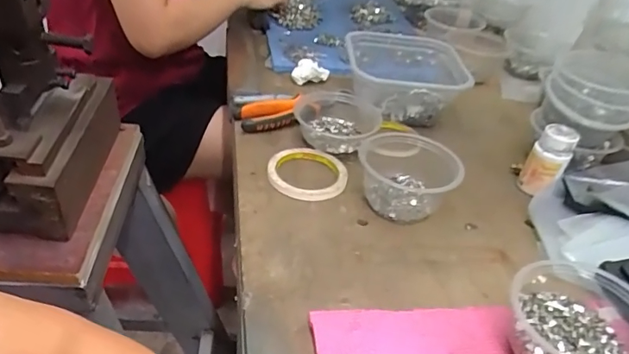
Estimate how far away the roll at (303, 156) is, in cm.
60.4
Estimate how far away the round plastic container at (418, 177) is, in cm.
58.3
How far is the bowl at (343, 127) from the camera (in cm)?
66.6
